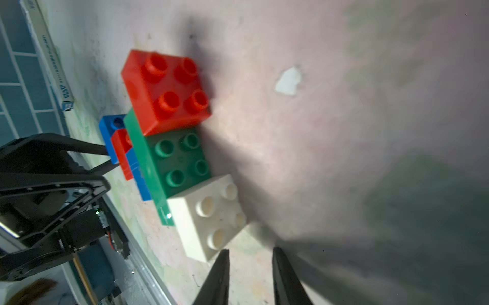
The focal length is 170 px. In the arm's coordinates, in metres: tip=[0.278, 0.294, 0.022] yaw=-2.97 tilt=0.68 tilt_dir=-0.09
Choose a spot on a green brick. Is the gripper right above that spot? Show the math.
Green brick: at (174, 166)
Where the gripper would land: (256, 242)
Error right in the picture ≈ -0.038 m
Error up in the picture ≈ 0.043 m
Picture right, in the arm's axes = (cos(yaw), sin(yaw)) = (cos(-2.97), sin(-2.97)) = (-0.985, -0.171)
Picture up, in the arm's axes = (-sin(yaw), cos(yaw)) = (0.171, -0.985)
Move = error right × picture right + error up × picture up = -0.038 × (-0.985, -0.171) + 0.043 × (0.171, -0.985) = (0.045, -0.036) m
New position = tip + move = (0.278, 0.294) + (0.045, -0.036) = (0.323, 0.258) m
Length of the move = √(0.045² + (-0.036)²) = 0.058 m
Lined up (within 0.02 m)? 0.058 ≥ 0.02, so no
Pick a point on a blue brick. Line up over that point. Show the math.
Blue brick: at (111, 123)
Where the gripper would land: (256, 242)
Error right in the picture ≈ -0.127 m
Error up in the picture ≈ 0.059 m
Picture right, in the arm's axes = (cos(yaw), sin(yaw)) = (cos(-2.97), sin(-2.97)) = (-0.985, -0.171)
Picture up, in the arm's axes = (-sin(yaw), cos(yaw)) = (0.171, -0.985)
Move = error right × picture right + error up × picture up = -0.127 × (-0.985, -0.171) + 0.059 × (0.171, -0.985) = (0.135, -0.036) m
New position = tip + move = (0.278, 0.294) + (0.135, -0.036) = (0.413, 0.258) m
Length of the move = √(0.135² + (-0.036)²) = 0.140 m
Lined up before moving (within 0.02 m)? 0.140 ≥ 0.02, so no
